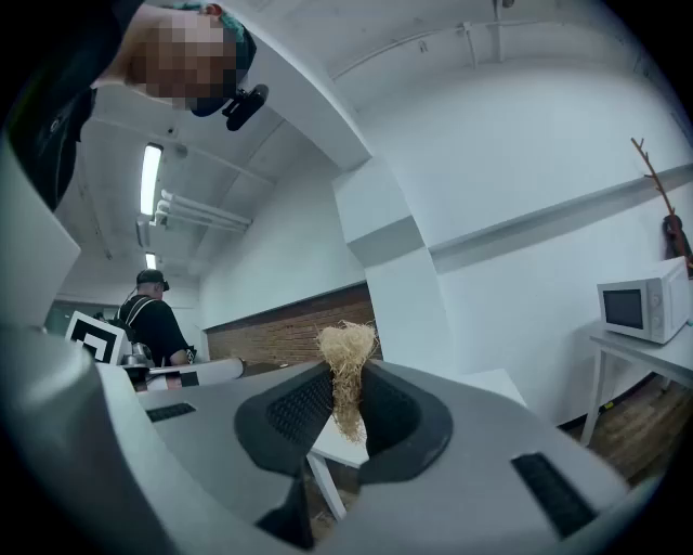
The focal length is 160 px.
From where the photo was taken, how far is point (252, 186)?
6.468 feet

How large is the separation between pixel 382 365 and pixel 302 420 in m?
0.055

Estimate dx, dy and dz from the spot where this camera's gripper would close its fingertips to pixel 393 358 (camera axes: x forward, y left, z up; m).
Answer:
(0.788, -0.285, -0.429)

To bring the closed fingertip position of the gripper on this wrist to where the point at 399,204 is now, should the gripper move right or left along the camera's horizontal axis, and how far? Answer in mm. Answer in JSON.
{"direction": "right", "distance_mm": 287}

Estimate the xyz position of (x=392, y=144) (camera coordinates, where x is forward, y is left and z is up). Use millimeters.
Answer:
(1068, -364, 1048)

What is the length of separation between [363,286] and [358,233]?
0.474m

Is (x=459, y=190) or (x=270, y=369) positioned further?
(x=270, y=369)

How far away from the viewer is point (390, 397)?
6.9 cm

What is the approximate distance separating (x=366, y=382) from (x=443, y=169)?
1.235 metres

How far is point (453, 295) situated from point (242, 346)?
9.855 ft

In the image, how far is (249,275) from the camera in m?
2.035

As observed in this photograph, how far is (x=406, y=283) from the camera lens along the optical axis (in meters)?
0.903

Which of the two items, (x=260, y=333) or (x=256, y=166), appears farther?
(x=260, y=333)

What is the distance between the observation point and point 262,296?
1.813m

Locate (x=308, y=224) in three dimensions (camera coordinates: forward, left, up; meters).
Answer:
(1.491, 0.365, 0.493)

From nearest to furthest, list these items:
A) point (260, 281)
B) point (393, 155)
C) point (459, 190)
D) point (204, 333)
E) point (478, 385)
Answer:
point (478, 385), point (459, 190), point (393, 155), point (260, 281), point (204, 333)

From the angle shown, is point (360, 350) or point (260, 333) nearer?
point (360, 350)

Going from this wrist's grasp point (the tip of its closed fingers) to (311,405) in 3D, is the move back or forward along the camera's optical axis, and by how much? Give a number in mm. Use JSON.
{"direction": "back", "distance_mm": 32}

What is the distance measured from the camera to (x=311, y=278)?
1397 mm

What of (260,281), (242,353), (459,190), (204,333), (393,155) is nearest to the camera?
(459,190)

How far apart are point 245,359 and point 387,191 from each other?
9.867ft

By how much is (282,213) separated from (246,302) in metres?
1.294

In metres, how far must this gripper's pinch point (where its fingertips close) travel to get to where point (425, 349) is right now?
0.893

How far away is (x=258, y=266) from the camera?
1.928 metres

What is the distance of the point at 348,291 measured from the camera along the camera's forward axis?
1.337 m

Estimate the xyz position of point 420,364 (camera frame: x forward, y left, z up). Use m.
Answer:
(0.806, -0.413, -0.489)

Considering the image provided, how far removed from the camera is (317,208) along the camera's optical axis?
1447 mm
